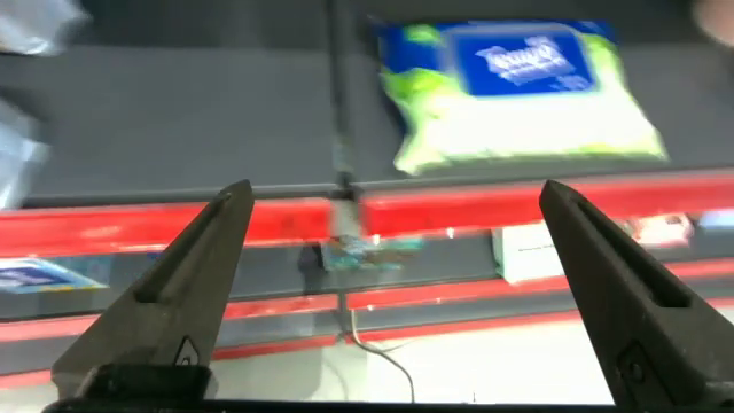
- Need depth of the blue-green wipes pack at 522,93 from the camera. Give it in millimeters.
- about 258 mm
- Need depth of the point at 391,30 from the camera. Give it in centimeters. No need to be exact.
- about 29 cm
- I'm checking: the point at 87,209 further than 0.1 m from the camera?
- yes
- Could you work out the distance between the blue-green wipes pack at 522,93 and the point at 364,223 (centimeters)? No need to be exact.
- about 14 cm
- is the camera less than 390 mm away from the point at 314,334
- no
